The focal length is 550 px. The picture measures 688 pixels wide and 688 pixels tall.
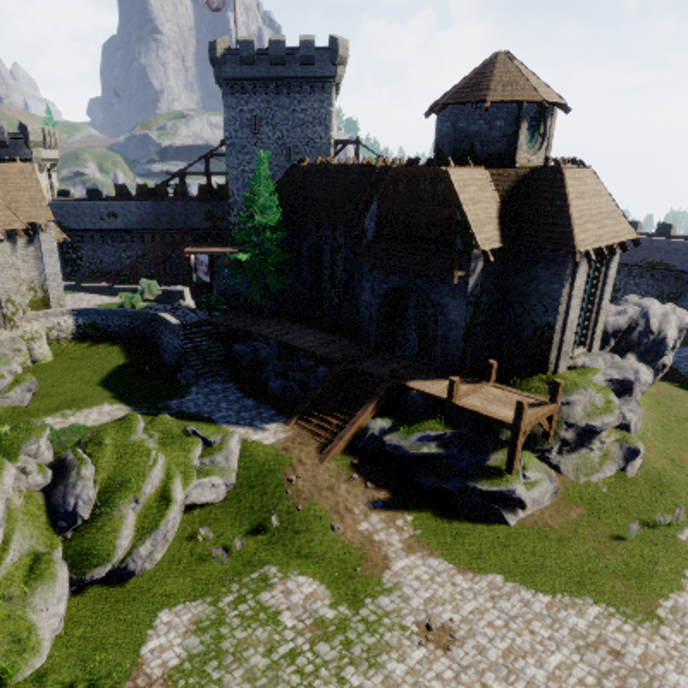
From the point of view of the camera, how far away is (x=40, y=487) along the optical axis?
18602mm

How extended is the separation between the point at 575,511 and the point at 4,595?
21.0 m

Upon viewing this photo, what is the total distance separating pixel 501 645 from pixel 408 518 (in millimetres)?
6171

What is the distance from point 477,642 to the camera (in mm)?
16346

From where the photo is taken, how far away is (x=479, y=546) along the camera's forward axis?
20691mm

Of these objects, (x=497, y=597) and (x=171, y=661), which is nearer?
(x=171, y=661)

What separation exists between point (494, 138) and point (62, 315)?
87.6 ft

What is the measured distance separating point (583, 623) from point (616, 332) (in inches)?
688

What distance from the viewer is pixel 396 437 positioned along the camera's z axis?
75.2ft

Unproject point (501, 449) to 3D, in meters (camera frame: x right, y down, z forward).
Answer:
(6.45, 4.48, 23.27)

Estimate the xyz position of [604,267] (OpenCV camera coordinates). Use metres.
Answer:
(12.44, -3.56, 28.23)

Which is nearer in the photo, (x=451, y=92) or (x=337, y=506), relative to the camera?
(x=337, y=506)

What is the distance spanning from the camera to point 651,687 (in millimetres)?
15302

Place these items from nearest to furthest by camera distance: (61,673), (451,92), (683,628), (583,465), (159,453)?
(61,673) → (683,628) → (159,453) → (583,465) → (451,92)

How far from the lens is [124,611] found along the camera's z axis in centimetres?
1651

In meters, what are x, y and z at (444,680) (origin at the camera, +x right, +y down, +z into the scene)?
(2.78, 9.44, 15.01)

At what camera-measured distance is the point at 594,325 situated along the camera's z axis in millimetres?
29121

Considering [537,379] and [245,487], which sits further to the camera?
[537,379]

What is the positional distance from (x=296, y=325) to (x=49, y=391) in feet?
47.1

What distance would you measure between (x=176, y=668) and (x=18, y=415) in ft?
50.8

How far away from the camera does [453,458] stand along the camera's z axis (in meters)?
22.7

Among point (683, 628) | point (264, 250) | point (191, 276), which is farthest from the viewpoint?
point (191, 276)

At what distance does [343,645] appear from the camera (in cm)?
1588
